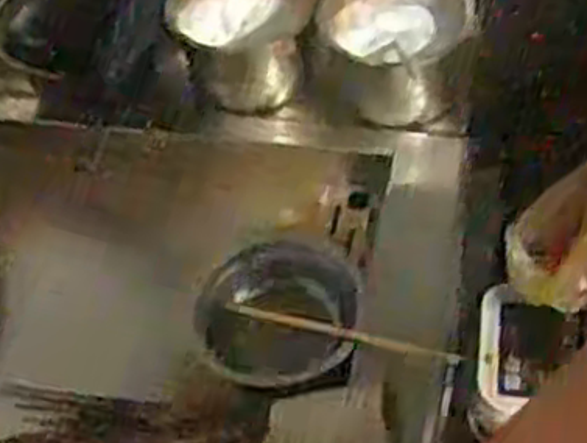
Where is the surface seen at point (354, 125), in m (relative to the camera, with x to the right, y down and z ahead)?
(0.054, -0.085, 0.948)

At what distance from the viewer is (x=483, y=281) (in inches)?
39.35

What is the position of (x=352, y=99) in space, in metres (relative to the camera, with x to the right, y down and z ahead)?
(0.052, -0.107, 0.933)

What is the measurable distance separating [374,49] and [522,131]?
15.1 centimetres

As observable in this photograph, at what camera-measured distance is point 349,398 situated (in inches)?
29.82

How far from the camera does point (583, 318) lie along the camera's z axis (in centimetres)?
96.1

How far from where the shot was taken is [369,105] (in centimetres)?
94.1

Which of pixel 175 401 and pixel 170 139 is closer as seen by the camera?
pixel 175 401

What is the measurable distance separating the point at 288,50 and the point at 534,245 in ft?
0.946

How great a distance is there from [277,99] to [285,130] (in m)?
0.030

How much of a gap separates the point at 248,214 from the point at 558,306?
29.4 centimetres

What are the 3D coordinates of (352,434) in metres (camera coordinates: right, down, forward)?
(0.042, 0.150, 0.763)

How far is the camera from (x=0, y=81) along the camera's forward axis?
3.582ft

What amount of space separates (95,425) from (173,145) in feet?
0.946

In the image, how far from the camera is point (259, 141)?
0.978 meters

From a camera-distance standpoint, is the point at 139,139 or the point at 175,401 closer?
the point at 175,401

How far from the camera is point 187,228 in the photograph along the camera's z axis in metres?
1.000

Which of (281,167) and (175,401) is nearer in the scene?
(175,401)

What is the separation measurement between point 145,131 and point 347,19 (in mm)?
210

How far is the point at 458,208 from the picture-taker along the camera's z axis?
978mm

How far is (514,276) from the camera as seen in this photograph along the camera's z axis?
100.4cm
